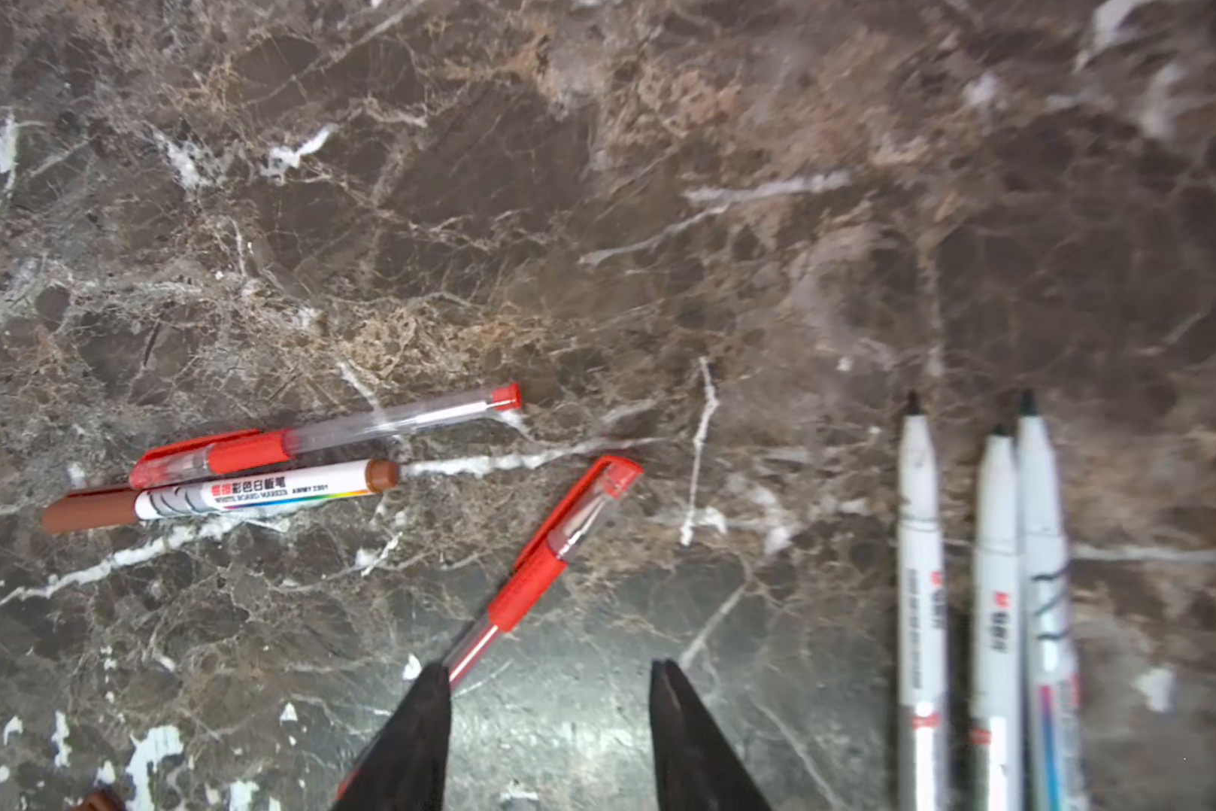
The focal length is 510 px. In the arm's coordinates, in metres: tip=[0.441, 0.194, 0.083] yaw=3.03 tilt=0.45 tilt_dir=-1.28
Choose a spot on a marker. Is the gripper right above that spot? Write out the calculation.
Marker: at (920, 533)
Spot straight below the gripper: (580, 520)
Gap right in the picture ≈ 0.094 m
Gap up in the picture ≈ 0.003 m
Picture right, in the arm's axes = (cos(yaw), sin(yaw)) = (cos(3.03), sin(3.03)) = (-0.994, 0.111)
Picture up, in the arm's axes = (-sin(yaw), cos(yaw)) = (-0.111, -0.994)
Move = gap right · picture right + gap up · picture up = 0.094 · (-0.994, 0.111) + 0.003 · (-0.111, -0.994) = (-0.094, 0.007) m
New position = tip + move = (0.441, 0.194) + (-0.094, 0.007) = (0.347, 0.201) m
Length of the move = √((-0.094)² + 0.007²) = 0.094 m
Lined up (within 0.02 m)? 0.094 ≥ 0.02, so no
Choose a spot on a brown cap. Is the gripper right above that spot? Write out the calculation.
Brown cap: at (87, 508)
Spot straight below the gripper: (580, 520)
Gap right in the picture ≈ -0.185 m
Gap up in the picture ≈ -0.006 m, ignoring height (the point only appears above the landing spot because of the viewpoint)
Picture right, in the arm's axes = (cos(yaw), sin(yaw)) = (cos(3.03), sin(3.03)) = (-0.994, 0.111)
Picture up, in the arm's axes = (-sin(yaw), cos(yaw)) = (-0.111, -0.994)
Move = gap right · picture right + gap up · picture up = -0.185 · (-0.994, 0.111) + (-0.006) · (-0.111, -0.994) = (0.185, -0.015) m
New position = tip + move = (0.441, 0.194) + (0.185, -0.015) = (0.626, 0.179) m
Length of the move = √(0.185² + (-0.015)²) = 0.186 m
Lined up (within 0.02 m)? 0.186 ≥ 0.02, so no
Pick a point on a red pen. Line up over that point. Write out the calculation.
Red pen: at (604, 486)
Spot straight below the gripper: (580, 520)
Gap right in the picture ≈ 0.008 m
Gap up in the picture ≈ 0.010 m
Picture right, in the arm's axes = (cos(yaw), sin(yaw)) = (cos(3.03), sin(3.03)) = (-0.994, 0.111)
Picture up, in the arm's axes = (-sin(yaw), cos(yaw)) = (-0.111, -0.994)
Move = gap right · picture right + gap up · picture up = 0.008 · (-0.994, 0.111) + 0.010 · (-0.111, -0.994) = (-0.009, -0.009) m
New position = tip + move = (0.441, 0.194) + (-0.009, -0.009) = (0.432, 0.185) m
Length of the move = √((-0.009)² + (-0.009)²) = 0.013 m
Lined up already (within 0.02 m)? 0.013 < 0.02, so yes
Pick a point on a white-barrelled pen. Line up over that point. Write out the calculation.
White-barrelled pen: at (995, 555)
Spot straight below the gripper: (580, 520)
Gap right in the picture ≈ 0.113 m
Gap up in the picture ≈ -0.002 m
Picture right, in the arm's axes = (cos(yaw), sin(yaw)) = (cos(3.03), sin(3.03)) = (-0.994, 0.111)
Picture up, in the arm's axes = (-sin(yaw), cos(yaw)) = (-0.111, -0.994)
Move = gap right · picture right + gap up · picture up = 0.113 · (-0.994, 0.111) + (-0.002) · (-0.111, -0.994) = (-0.112, 0.015) m
New position = tip + move = (0.441, 0.194) + (-0.112, 0.015) = (0.329, 0.209) m
Length of the move = √((-0.112)² + 0.015²) = 0.113 m
Lined up already (within 0.02 m)? 0.113 ≥ 0.02, so no
